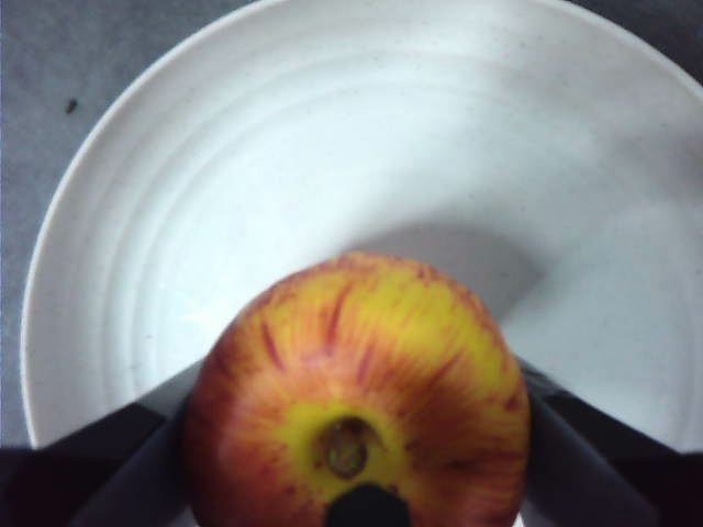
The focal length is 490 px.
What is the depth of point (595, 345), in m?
0.137
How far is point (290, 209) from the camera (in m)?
0.144
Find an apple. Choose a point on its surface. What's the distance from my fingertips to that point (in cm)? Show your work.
Where the fingertips would meet: at (359, 357), depth ≈ 13.4 cm
Apple: at (367, 370), depth ≈ 7.9 cm
Ahead = object depth - fingertip depth = 7.9 - 13.4 = -5.5 cm
Right of the fingertips ≈ 0.1 cm
Down from the fingertips ≈ -0.8 cm
Distance = sqrt(ahead^2 + right^2 + down^2) = sqrt((-5.5)^2 + 0.1^2 + (-0.8)^2) = 5.6 cm
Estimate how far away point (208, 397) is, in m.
0.087
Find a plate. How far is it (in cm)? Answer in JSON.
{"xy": [509, 143], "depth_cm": 13.4}
